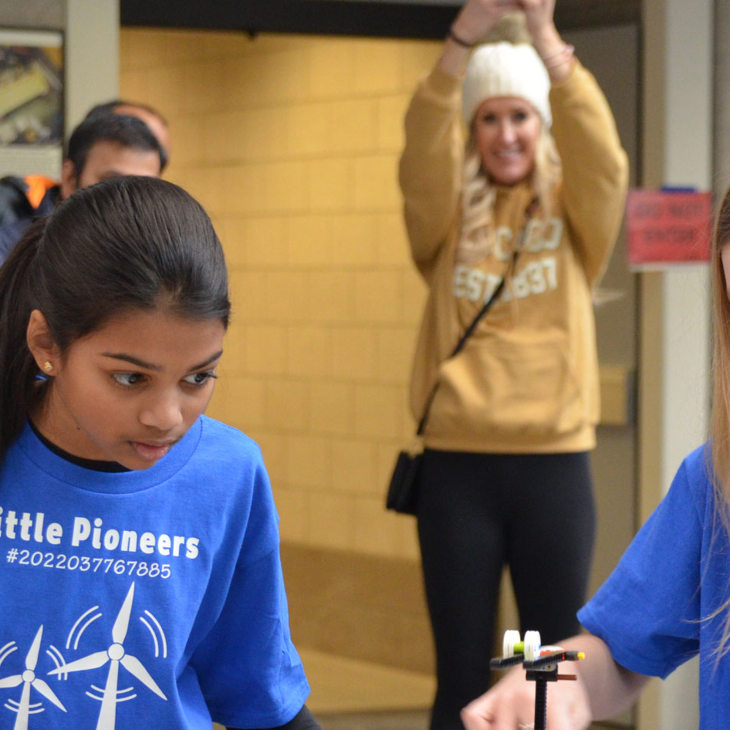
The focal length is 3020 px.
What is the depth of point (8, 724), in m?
2.812
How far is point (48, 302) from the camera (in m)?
2.777
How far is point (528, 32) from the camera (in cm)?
443.4
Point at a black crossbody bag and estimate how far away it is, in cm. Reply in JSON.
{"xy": [414, 457], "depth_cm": 470.1}
